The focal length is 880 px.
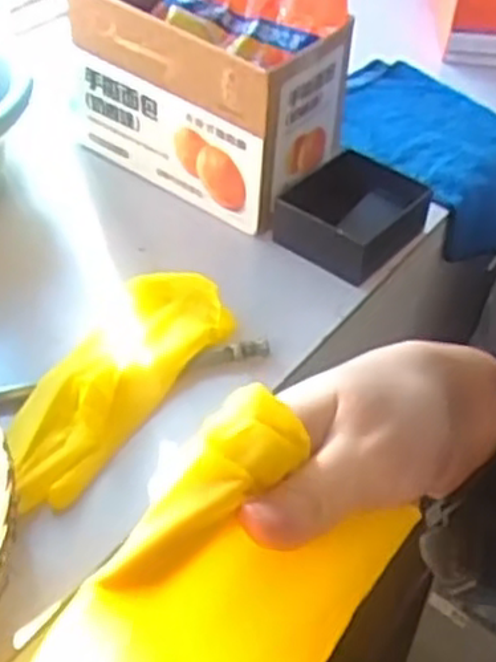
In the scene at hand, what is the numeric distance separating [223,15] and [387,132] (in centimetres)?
25.9

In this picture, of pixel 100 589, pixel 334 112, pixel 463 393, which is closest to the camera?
pixel 100 589

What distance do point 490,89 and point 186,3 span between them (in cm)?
57.7

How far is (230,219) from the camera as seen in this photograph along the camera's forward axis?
0.95 meters

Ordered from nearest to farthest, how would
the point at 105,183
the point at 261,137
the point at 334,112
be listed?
the point at 261,137, the point at 334,112, the point at 105,183

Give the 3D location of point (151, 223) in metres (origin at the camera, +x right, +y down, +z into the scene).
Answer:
(-0.112, -0.125, 1.028)

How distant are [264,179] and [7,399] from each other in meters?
0.35

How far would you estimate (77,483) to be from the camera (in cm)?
67.9

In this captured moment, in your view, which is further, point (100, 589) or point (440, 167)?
point (440, 167)

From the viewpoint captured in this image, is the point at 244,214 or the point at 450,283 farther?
the point at 450,283

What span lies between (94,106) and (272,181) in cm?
23.5

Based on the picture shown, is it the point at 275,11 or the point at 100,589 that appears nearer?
the point at 100,589

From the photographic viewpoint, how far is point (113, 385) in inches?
28.65

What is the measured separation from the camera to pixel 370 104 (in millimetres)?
1132

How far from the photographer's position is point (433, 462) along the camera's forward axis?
0.29 meters

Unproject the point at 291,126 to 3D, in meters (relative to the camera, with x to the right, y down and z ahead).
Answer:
(0.044, -0.204, 0.878)

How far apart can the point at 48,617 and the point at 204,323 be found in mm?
294

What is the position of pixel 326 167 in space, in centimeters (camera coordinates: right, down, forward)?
(8.8, -18.0, 96.8)

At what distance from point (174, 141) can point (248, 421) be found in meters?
0.68

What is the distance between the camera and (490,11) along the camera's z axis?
3.892ft

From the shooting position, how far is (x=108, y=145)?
102.2 centimetres

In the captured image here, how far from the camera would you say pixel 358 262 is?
0.86 metres

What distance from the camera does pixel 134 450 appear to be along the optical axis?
707 millimetres
